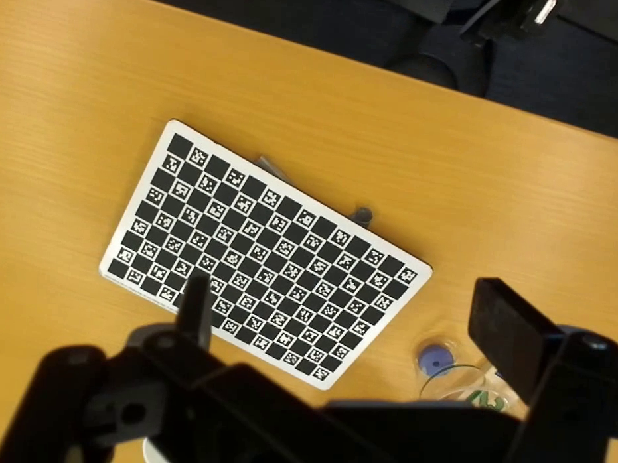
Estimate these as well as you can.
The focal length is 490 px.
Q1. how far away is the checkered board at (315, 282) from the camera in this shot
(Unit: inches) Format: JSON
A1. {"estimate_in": 20.3}

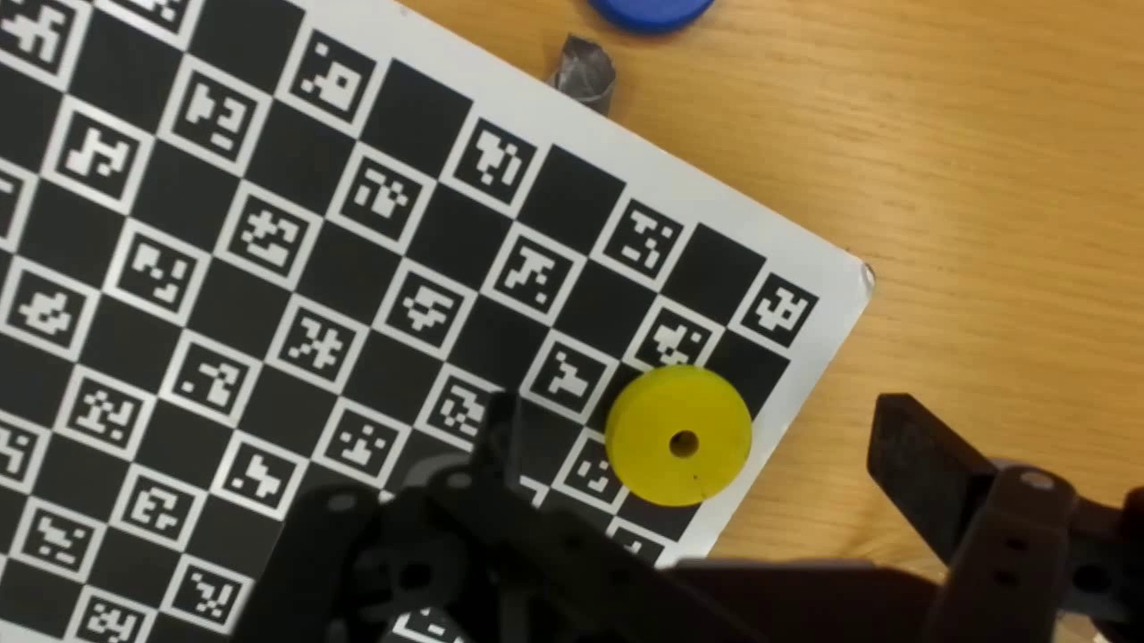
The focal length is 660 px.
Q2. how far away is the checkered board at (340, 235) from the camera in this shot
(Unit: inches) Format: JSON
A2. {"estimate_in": 6.2}

